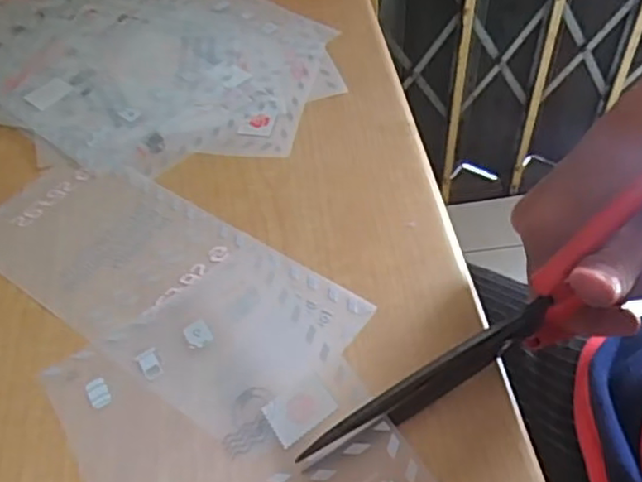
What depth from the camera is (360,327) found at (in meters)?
0.305

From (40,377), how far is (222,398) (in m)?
0.087

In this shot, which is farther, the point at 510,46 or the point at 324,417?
the point at 510,46

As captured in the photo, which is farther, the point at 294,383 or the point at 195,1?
the point at 195,1

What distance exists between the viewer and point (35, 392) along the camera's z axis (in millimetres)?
292

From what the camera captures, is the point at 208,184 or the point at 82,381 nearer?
the point at 82,381

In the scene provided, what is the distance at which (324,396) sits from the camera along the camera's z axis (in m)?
0.275

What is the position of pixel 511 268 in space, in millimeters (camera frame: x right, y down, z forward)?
(368, 53, 1269)

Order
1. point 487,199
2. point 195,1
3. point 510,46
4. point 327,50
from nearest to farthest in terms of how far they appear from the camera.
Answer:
point 327,50 < point 195,1 < point 510,46 < point 487,199

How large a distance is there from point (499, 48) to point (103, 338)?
3.314 feet

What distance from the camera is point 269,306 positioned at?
0.996 feet

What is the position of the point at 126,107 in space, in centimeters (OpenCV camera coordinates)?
(-12.5, -8.6, 41.5)

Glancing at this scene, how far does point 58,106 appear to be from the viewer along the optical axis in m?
0.419

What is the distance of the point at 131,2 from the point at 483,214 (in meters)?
1.001

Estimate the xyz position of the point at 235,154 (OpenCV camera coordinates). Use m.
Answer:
(-0.051, -0.052, 0.388)

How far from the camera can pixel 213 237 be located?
0.347 m

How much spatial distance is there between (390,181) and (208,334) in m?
0.140

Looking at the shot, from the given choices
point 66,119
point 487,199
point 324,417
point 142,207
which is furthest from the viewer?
point 487,199

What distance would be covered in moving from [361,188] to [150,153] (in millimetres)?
130

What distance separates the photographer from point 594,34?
1.148m

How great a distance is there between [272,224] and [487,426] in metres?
0.151

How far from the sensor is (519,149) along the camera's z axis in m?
1.335

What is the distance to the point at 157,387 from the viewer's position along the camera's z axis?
290 mm
